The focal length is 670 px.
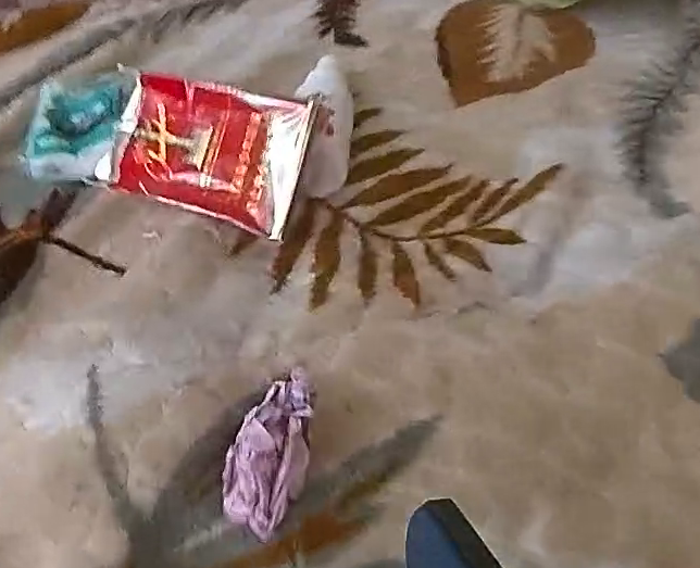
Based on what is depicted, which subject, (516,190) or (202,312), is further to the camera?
(516,190)

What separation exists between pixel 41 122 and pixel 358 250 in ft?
0.507

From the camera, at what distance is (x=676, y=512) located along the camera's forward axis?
0.632ft

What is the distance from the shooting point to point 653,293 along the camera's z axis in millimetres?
260

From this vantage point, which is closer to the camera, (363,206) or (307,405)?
(307,405)

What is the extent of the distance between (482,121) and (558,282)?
11.2 cm

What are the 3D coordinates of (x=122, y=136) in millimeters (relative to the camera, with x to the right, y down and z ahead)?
(-90, -61, 256)

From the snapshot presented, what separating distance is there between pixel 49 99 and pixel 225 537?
23.0 centimetres

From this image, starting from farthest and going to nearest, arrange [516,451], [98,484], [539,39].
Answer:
1. [539,39]
2. [516,451]
3. [98,484]

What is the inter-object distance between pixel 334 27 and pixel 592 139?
0.176 metres

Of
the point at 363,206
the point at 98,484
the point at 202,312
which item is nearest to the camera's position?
the point at 98,484

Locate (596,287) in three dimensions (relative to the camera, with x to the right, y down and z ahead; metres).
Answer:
(0.101, 0.000, 0.260)

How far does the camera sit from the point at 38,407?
0.193 meters

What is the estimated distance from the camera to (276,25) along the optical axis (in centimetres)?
40.4

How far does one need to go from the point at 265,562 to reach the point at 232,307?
0.094 meters

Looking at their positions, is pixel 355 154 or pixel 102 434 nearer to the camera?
pixel 102 434

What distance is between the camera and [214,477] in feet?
0.626

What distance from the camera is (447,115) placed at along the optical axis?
33.6 centimetres

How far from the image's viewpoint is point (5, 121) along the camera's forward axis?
11.64 inches

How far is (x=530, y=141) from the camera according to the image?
327 millimetres

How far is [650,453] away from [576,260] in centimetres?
9.0

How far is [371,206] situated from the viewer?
28.3 cm

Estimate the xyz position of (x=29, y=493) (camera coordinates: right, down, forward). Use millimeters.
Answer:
(-93, 63, 175)
